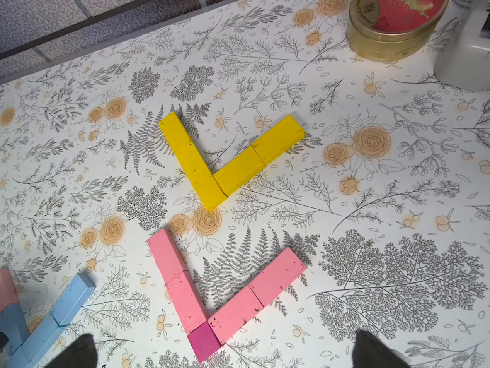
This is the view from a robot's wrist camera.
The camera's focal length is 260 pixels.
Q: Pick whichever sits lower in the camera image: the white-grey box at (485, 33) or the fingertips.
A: The fingertips.
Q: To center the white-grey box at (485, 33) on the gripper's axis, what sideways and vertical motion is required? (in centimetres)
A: 25.9 cm to the right and 11.0 cm up.
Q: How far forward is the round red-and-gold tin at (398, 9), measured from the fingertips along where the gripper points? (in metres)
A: Around 0.295 m.
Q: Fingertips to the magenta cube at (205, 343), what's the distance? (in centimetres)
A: Around 22.0 cm.
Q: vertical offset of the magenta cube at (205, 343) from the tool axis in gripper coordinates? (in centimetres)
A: 17.6 cm down.
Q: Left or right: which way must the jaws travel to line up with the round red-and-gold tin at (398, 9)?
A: Right.
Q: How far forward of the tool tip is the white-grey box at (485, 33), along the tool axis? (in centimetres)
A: Around 24.0 cm.
